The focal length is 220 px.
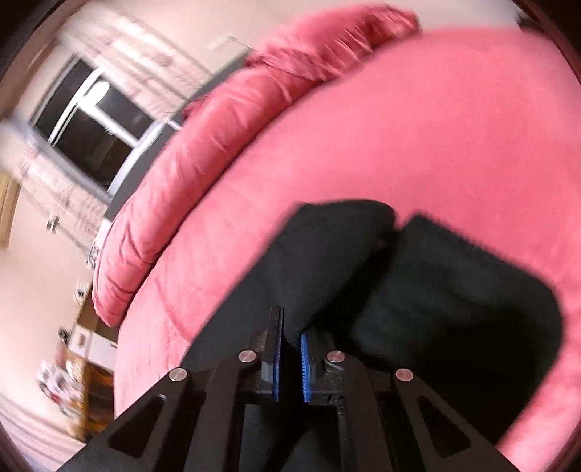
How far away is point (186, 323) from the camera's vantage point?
1.008 ft

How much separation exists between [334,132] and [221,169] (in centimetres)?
37.5

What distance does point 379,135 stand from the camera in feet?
0.817

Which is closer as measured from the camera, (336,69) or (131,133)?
(336,69)

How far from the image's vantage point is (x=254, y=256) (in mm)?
281

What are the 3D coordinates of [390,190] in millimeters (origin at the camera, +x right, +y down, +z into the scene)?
(101, -62, 200)

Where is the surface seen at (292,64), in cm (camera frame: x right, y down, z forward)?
(0.9, -51.0, 44.3)

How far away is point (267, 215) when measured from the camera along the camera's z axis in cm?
31.2

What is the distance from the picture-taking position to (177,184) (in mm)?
552

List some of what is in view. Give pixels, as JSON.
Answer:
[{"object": "window", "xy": [94, 120]}, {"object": "black pants", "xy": [435, 290]}]

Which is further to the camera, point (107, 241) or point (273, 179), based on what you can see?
point (107, 241)

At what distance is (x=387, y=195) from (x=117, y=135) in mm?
2215

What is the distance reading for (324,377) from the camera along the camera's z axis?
0.070m

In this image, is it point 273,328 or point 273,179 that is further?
point 273,179

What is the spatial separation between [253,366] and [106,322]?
977 mm

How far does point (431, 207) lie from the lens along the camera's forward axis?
16.1 centimetres

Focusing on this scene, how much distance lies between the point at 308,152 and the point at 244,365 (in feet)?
1.108

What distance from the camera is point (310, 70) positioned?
445 millimetres
